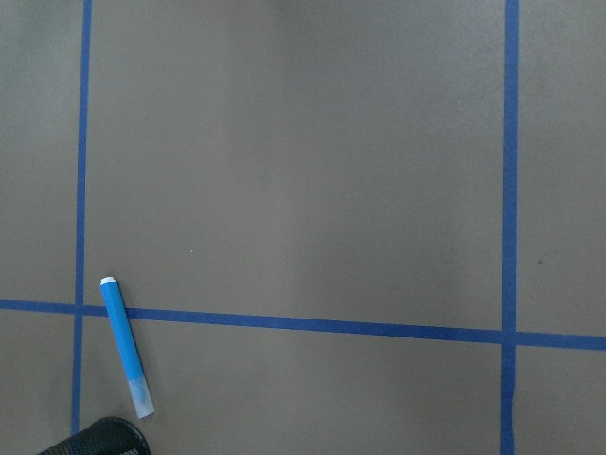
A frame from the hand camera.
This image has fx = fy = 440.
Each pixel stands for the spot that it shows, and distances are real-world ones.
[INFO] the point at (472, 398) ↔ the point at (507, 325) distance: 6.2 cm
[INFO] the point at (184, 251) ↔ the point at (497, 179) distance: 27.6 cm
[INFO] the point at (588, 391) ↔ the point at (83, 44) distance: 54.6 cm
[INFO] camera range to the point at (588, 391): 31.2 cm
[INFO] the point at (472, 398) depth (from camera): 33.3 cm
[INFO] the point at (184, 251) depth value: 40.7 cm
